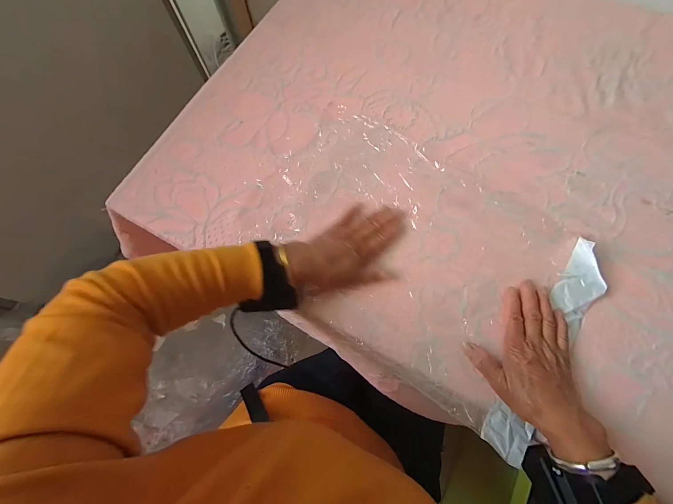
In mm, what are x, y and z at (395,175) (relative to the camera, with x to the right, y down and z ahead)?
(89, -115, 450)

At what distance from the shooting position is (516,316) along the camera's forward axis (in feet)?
1.211

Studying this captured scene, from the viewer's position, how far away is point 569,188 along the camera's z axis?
44.0cm

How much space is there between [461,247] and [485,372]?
0.536 feet

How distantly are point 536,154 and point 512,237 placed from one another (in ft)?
0.498

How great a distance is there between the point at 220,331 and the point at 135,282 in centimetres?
71.8

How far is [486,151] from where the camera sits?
0.469 meters

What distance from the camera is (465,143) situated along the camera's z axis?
1.558 feet

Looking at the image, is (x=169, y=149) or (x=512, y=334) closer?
(x=512, y=334)

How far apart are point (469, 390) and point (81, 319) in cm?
39.7

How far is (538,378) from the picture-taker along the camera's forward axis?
326 millimetres

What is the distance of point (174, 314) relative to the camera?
0.292 metres

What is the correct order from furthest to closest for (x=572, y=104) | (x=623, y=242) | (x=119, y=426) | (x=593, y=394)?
1. (x=572, y=104)
2. (x=623, y=242)
3. (x=593, y=394)
4. (x=119, y=426)

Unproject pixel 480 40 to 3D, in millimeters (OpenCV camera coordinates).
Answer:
(264, -389, 546)

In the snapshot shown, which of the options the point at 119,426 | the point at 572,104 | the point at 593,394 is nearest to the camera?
the point at 119,426

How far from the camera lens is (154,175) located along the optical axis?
0.472 meters

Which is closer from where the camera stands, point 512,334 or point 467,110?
point 512,334

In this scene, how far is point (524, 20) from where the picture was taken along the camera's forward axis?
556mm

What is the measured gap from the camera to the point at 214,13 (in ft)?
4.101

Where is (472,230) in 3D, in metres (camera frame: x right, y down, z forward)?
(0.195, -0.031, 0.425)

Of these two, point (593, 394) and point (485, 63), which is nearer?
point (593, 394)

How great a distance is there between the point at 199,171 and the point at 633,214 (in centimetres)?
64.4

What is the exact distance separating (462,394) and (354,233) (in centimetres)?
23.8
